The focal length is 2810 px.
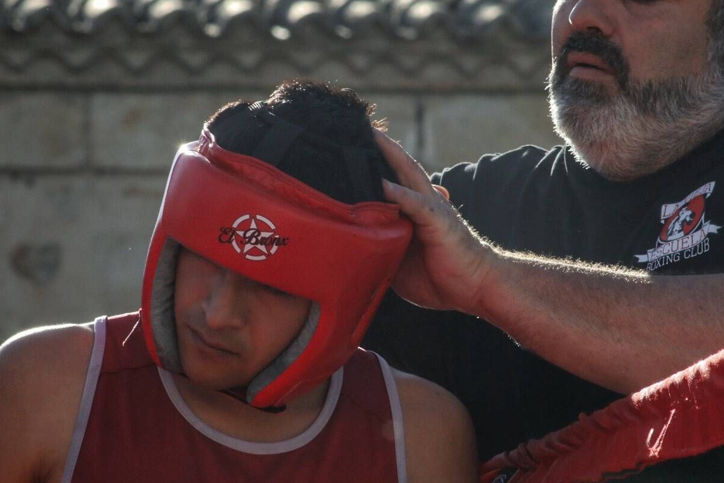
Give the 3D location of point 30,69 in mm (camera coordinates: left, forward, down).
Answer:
(1753, 14860, -909)

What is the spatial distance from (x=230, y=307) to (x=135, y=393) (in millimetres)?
279

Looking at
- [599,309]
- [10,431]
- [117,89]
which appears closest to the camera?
[10,431]

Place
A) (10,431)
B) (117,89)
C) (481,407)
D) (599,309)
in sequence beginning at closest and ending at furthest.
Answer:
(10,431) → (599,309) → (481,407) → (117,89)

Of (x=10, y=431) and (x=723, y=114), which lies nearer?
(x=10, y=431)

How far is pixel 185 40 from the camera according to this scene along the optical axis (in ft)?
47.5

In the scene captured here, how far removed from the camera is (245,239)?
4.07 meters

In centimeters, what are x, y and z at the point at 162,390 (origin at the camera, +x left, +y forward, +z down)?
(31, 434, 23)

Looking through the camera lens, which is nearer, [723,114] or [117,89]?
[723,114]

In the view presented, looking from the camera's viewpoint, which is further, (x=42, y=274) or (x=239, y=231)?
(x=42, y=274)

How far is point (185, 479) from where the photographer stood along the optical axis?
416 cm

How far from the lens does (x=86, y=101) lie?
14984 millimetres

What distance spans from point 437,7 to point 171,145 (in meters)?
1.66

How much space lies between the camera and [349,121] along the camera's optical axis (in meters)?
4.45

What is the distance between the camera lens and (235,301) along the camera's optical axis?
4131 millimetres

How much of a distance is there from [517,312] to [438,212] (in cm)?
31

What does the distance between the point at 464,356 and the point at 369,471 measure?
4.41 ft

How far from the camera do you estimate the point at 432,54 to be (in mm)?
14519

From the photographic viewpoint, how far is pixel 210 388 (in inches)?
169

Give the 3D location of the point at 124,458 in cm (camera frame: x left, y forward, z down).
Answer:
(35, 414, 32)

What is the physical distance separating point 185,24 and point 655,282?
9.73 meters

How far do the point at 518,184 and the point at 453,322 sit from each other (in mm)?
741

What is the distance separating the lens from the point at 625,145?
581 centimetres
